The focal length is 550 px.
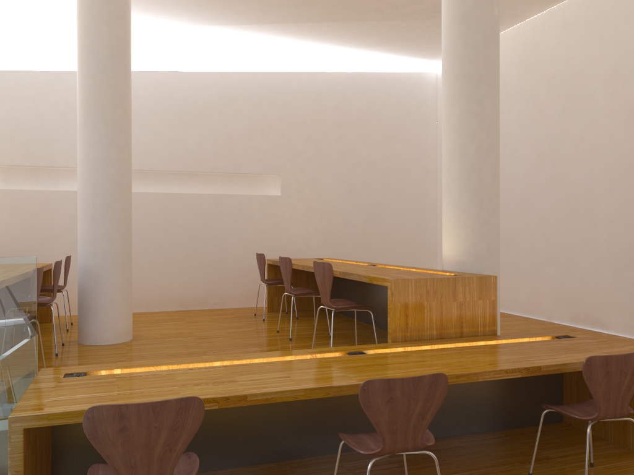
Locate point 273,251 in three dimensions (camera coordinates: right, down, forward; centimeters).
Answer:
(-53, 17, 682)

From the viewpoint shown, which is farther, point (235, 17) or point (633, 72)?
point (235, 17)

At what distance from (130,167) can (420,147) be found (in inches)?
165

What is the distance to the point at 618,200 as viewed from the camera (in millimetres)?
4769

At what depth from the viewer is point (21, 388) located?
238 centimetres

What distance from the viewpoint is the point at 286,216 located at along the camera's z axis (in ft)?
22.6

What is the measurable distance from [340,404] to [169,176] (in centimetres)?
433

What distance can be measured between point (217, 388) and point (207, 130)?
475 cm

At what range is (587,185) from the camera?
509 centimetres

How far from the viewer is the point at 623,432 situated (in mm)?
3204

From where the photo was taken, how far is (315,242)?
7000 mm

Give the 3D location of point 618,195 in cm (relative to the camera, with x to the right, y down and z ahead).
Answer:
(262, -36, 476)

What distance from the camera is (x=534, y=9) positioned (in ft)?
18.3

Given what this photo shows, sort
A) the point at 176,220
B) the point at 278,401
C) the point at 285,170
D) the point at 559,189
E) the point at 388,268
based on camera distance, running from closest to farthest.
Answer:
the point at 278,401 → the point at 388,268 → the point at 559,189 → the point at 176,220 → the point at 285,170

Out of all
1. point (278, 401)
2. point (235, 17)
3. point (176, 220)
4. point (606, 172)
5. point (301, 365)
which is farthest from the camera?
point (176, 220)

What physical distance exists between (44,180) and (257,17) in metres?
2.99

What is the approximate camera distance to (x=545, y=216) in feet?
18.4

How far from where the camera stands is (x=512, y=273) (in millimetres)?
6085

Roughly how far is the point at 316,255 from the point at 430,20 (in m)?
3.06

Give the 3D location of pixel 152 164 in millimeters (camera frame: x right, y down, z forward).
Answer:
(-1903, -842, 6356)

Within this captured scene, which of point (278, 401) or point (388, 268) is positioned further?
point (388, 268)

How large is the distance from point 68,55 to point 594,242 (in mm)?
5846
